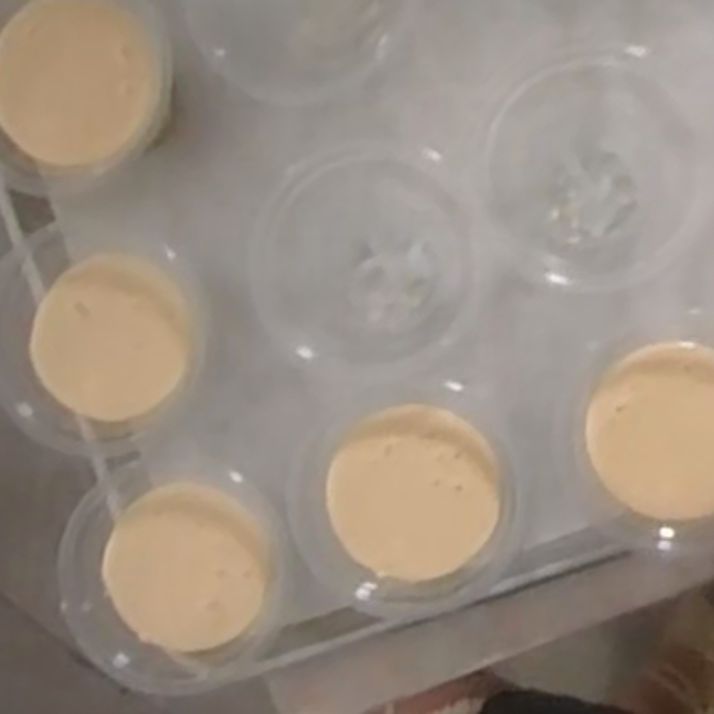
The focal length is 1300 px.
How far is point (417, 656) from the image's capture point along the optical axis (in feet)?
1.894

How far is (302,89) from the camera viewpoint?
58.4cm

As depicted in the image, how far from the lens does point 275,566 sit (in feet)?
1.712

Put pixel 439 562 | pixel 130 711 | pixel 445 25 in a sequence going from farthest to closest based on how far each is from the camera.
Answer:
pixel 130 711
pixel 445 25
pixel 439 562

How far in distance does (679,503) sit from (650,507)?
0.011 meters

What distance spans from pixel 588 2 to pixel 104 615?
1.099ft

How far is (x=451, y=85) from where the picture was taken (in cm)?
57.9

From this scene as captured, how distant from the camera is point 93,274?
1.767 feet

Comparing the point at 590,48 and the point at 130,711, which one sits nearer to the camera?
the point at 590,48

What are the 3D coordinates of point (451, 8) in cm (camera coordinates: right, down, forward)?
(4.2, -15.3, 57.6)

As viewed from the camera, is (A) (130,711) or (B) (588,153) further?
(A) (130,711)

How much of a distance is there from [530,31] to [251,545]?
0.256m

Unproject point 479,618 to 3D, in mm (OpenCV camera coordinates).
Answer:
(55, 117, 575)

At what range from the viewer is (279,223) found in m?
0.589

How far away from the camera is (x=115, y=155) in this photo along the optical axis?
56.2 centimetres

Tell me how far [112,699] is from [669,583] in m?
1.069

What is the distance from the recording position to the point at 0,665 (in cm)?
147.6

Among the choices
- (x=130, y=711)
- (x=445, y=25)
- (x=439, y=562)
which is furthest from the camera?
(x=130, y=711)

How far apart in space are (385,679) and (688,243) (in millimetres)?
236

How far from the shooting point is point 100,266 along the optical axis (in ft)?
1.763

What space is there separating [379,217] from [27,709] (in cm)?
107.1

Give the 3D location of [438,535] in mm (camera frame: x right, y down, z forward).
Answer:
(32, 72, 515)
